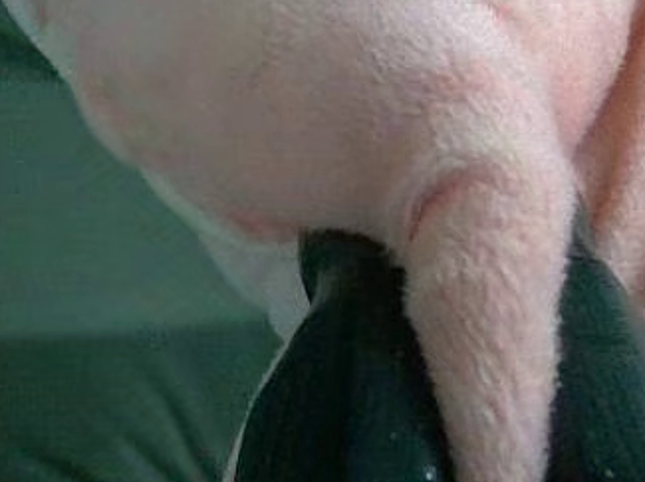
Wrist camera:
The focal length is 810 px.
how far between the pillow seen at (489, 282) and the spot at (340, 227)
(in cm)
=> Around 2.5 centimetres
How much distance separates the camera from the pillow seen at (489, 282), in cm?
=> Around 6.1 centimetres
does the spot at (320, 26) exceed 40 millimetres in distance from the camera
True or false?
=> True
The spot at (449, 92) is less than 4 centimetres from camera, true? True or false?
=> False
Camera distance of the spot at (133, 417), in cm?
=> Around 34.5 centimetres
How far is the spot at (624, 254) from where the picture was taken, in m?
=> Around 0.093 metres
